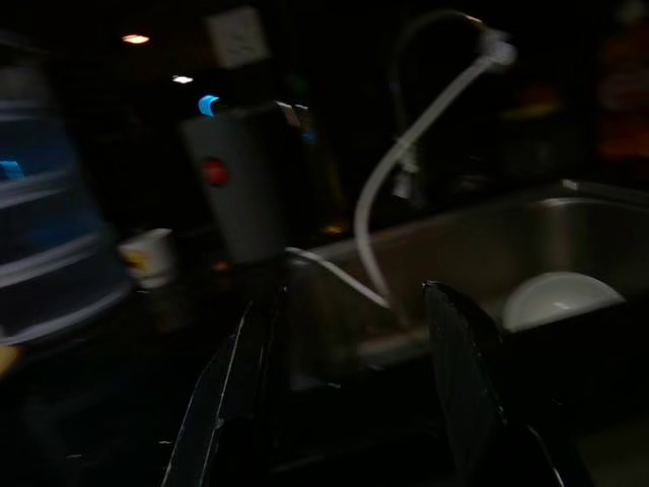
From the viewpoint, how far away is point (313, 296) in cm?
65.1

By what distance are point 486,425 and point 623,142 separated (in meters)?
0.773

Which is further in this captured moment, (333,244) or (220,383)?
(333,244)

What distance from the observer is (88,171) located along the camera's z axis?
0.646m

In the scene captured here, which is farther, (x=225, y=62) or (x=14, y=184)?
(x=225, y=62)

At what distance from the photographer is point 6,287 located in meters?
0.567

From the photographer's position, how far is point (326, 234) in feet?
2.392

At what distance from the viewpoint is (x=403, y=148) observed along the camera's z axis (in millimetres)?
602

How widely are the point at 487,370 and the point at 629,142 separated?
76.3 cm

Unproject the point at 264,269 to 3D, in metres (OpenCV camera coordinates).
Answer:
(-0.094, 0.049, 0.630)

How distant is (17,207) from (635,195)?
3.023 feet

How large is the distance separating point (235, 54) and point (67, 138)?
31.4 cm

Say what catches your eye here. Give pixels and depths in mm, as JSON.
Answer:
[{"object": "white dish", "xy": [557, 298], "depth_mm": 613}]

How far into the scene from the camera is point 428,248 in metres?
0.689

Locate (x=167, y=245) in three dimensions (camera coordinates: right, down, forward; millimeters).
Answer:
(-266, 12, 688)

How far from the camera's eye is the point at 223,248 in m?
0.783

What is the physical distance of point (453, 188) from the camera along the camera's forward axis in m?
0.753

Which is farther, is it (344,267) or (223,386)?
(344,267)
